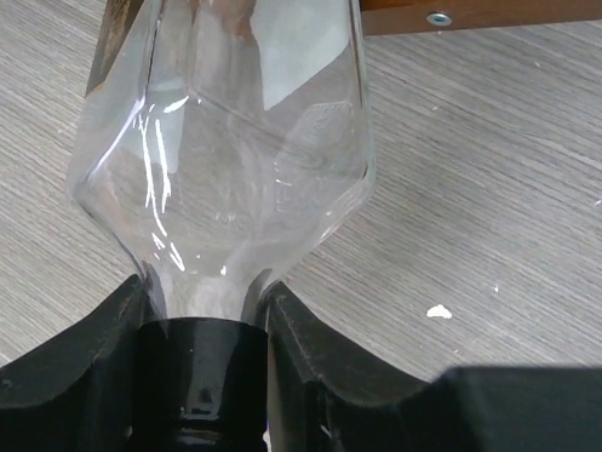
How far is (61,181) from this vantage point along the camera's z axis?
0.28m

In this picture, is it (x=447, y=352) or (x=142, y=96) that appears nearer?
(x=142, y=96)

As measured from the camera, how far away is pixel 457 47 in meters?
0.26

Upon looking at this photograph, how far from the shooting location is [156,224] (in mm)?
117

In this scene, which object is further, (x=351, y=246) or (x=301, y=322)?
(x=351, y=246)

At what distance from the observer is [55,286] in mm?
287

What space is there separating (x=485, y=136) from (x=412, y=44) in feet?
0.18

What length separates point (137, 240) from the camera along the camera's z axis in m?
0.12

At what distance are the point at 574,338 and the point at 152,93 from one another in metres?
0.22

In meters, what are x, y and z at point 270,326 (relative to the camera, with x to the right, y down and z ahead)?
(-0.007, 0.023, 0.121)

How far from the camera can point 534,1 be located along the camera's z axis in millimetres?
162

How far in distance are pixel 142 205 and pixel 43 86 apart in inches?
8.45

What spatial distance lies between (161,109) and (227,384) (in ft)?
0.20

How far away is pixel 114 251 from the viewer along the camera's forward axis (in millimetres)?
281

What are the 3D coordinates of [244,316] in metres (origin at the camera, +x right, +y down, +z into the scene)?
(-0.013, 0.020, 0.117)

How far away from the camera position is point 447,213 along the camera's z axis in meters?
0.26

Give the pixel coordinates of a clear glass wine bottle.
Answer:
(227, 133)

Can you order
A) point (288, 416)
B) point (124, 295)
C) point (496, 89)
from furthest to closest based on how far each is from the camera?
point (496, 89) → point (124, 295) → point (288, 416)
